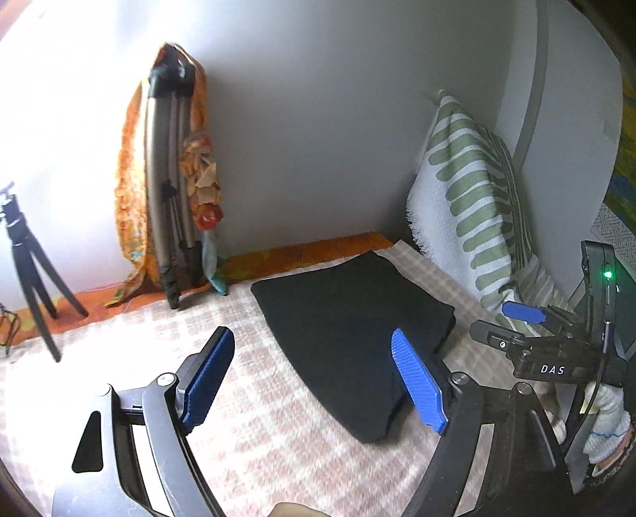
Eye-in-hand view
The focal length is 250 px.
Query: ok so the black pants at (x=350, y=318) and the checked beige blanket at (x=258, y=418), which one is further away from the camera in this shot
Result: black pants
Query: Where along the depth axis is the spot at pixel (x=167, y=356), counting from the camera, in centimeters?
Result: 22.7
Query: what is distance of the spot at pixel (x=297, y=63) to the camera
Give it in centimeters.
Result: 27.0
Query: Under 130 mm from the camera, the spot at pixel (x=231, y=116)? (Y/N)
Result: N.
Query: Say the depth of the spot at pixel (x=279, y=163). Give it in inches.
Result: 14.7
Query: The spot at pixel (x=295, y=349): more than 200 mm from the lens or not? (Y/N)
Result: Y.
